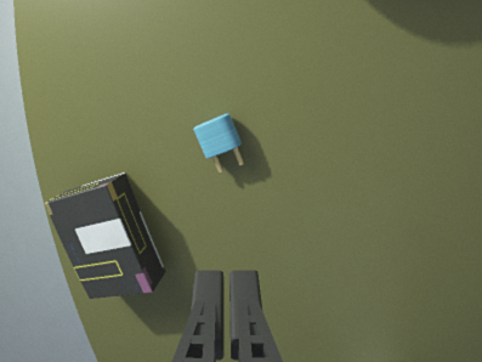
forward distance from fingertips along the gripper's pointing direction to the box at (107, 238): 15.8 cm
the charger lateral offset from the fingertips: left 0.5 cm
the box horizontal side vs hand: left
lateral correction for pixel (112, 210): left 9.9 cm
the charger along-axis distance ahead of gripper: 17.0 cm
